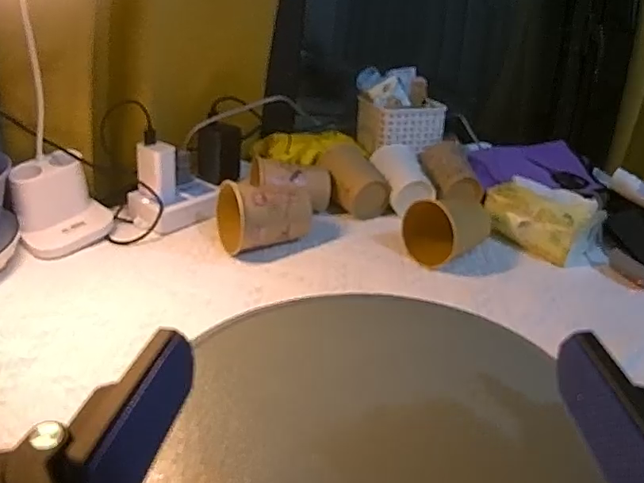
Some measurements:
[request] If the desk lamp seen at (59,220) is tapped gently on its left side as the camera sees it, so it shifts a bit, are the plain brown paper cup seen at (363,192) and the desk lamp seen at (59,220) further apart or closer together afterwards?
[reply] Closer together.
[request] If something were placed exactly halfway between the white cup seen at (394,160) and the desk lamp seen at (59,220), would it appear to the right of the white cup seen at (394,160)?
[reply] No.
